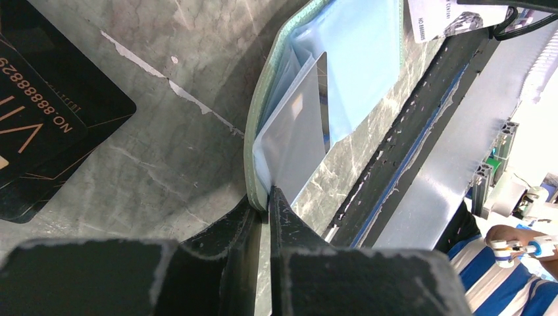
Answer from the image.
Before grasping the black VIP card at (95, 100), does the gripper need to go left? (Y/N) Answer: Y
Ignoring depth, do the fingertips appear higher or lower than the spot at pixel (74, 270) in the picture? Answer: higher
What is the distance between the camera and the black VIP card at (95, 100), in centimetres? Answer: 9.3
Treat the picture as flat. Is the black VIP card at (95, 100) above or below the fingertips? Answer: above
